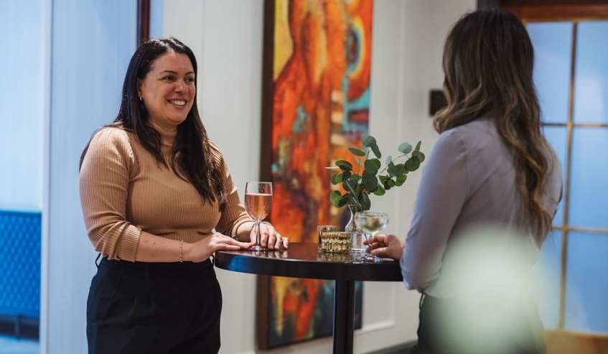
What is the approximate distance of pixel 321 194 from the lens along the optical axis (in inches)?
169

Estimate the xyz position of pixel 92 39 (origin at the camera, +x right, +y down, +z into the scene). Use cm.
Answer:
(-96, -62, 316)

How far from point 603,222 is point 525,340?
3.55 metres

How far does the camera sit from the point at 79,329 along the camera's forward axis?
3.18 meters

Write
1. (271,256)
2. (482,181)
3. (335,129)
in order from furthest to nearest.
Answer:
(335,129), (271,256), (482,181)

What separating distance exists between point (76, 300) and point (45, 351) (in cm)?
26

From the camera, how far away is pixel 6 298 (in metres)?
3.58

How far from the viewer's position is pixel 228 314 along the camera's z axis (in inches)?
148

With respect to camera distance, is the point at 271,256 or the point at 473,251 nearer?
the point at 473,251

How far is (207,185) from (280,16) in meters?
1.79

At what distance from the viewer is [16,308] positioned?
11.9 ft

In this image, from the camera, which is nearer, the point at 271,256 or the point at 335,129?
the point at 271,256

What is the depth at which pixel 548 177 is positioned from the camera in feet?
5.38

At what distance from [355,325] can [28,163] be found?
2.34m

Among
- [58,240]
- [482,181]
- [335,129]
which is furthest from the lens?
[335,129]

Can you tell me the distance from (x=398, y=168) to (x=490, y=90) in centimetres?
58

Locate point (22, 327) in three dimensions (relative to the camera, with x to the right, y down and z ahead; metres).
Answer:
(-1.41, 0.76, 3.52)

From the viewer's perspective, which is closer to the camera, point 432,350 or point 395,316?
point 432,350

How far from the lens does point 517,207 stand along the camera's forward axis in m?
1.59

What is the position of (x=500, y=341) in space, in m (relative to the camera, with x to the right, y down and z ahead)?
(0.46, 0.38, 1.62)

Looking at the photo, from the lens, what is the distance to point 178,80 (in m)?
2.40

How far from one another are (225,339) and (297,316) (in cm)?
57

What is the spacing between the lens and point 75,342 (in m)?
3.19
